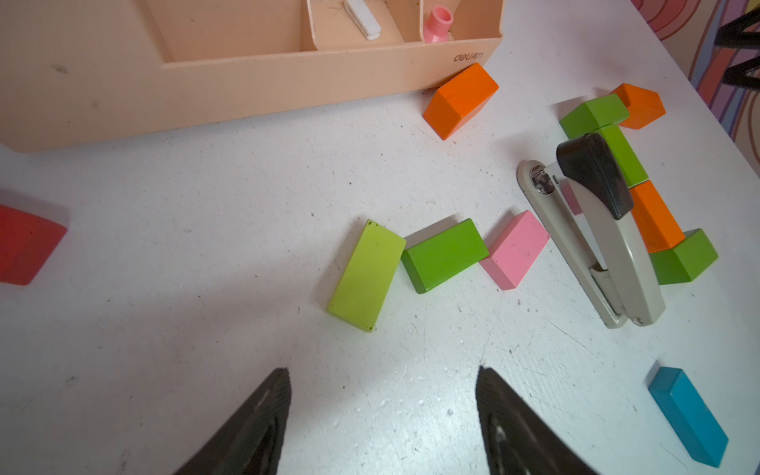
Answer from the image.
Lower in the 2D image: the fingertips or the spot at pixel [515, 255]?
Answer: the fingertips
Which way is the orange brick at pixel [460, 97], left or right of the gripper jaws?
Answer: right
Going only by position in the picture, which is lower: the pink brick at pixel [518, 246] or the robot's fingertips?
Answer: the robot's fingertips
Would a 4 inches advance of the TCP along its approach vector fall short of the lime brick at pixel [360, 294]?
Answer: no
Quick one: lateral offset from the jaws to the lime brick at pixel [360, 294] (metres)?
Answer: 0.013 left
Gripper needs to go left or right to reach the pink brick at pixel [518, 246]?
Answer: right
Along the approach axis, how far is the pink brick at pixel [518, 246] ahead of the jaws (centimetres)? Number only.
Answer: 11.5
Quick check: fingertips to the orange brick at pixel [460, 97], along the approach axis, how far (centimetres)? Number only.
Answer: 17.1
